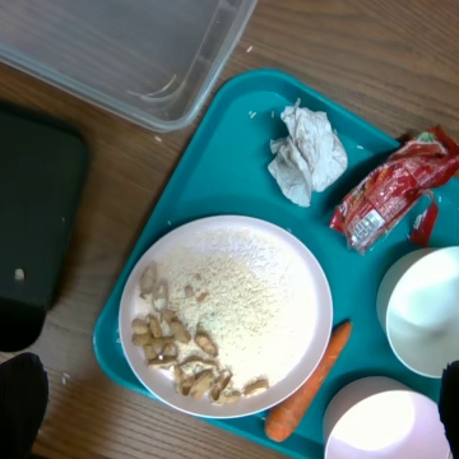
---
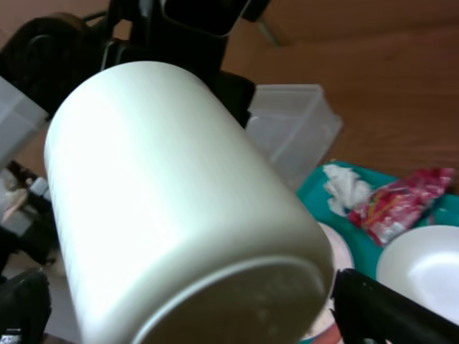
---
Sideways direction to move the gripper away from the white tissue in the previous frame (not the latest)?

Left

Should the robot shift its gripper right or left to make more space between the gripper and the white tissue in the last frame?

Left

